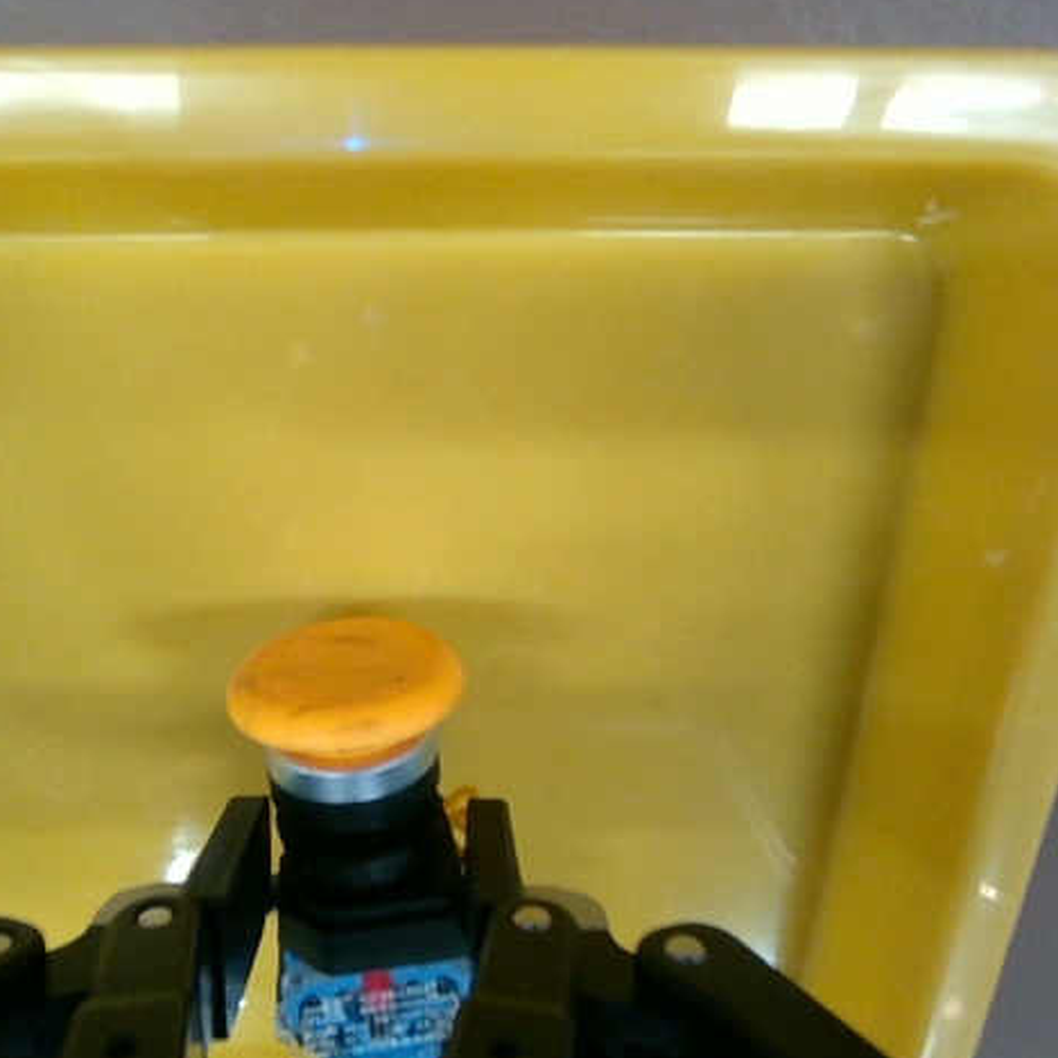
The width of the yellow cap seen at x=342, y=695 is 4cm.
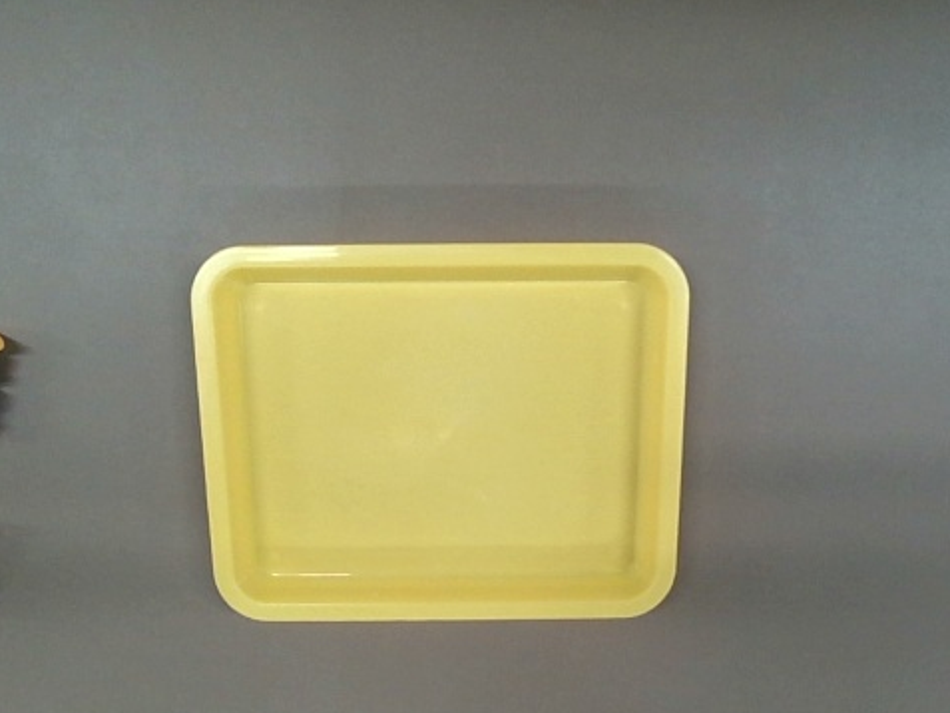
The width of the tray seen at x=441, y=427 is 33cm.
